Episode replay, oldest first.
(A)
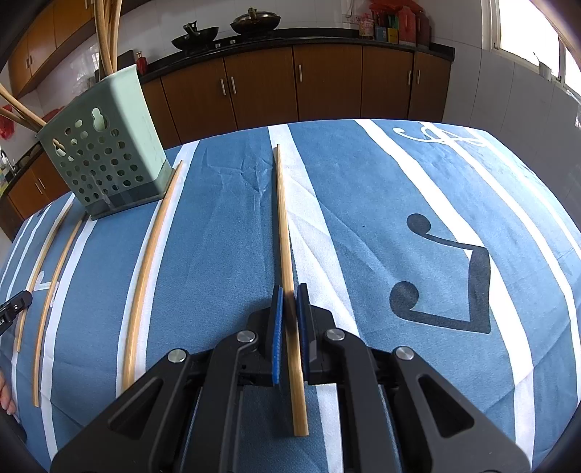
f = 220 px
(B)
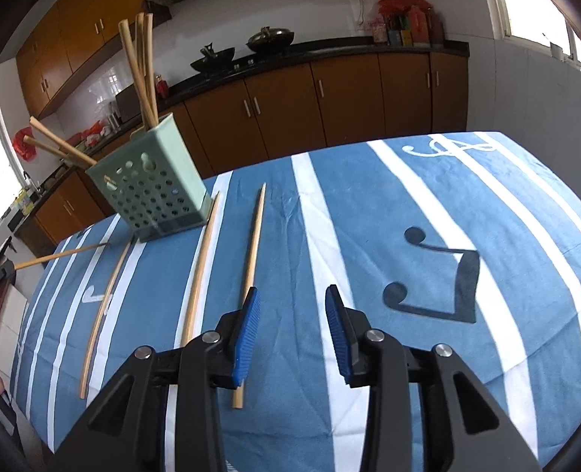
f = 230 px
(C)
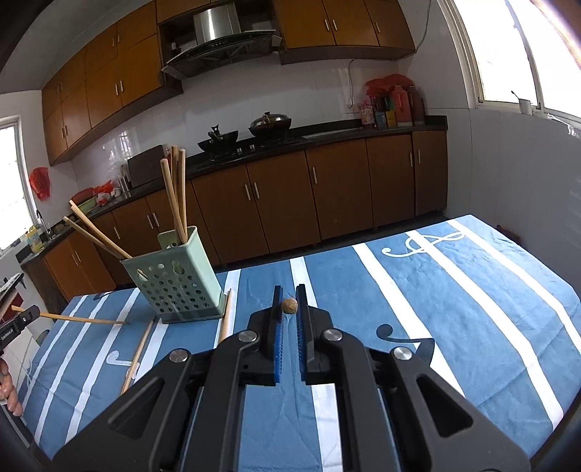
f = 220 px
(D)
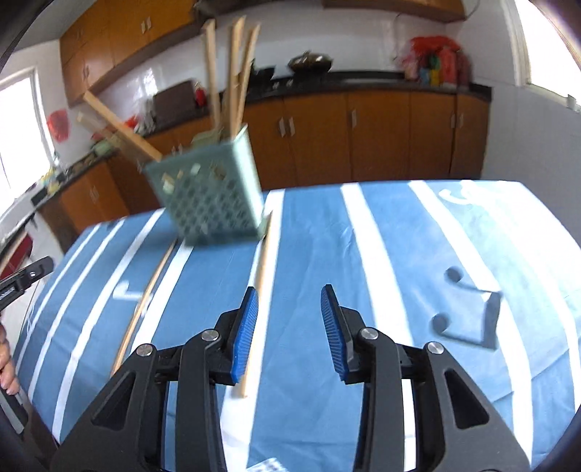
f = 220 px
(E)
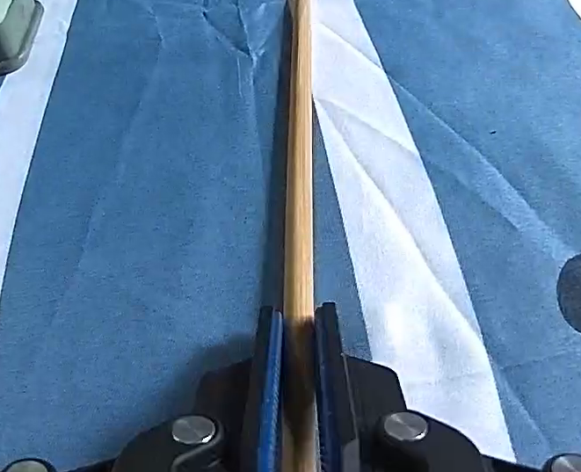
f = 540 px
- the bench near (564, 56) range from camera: 7.5 inches
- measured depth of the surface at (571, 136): 6.6 inches
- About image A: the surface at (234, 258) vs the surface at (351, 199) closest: the surface at (234, 258)
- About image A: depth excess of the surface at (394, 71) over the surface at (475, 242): 34.7 inches
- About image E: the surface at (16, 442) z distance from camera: 4.8 inches
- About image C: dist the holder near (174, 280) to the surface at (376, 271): 12.9 inches
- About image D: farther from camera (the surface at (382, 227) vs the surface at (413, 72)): the surface at (413, 72)
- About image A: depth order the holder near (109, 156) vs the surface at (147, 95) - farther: the surface at (147, 95)
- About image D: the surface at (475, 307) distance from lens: 6.5 inches
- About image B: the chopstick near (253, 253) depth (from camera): 9.2 inches
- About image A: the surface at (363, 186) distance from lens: 7.7 inches
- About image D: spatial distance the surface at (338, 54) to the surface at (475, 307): 76.1 inches
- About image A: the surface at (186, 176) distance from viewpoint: 9.2 inches
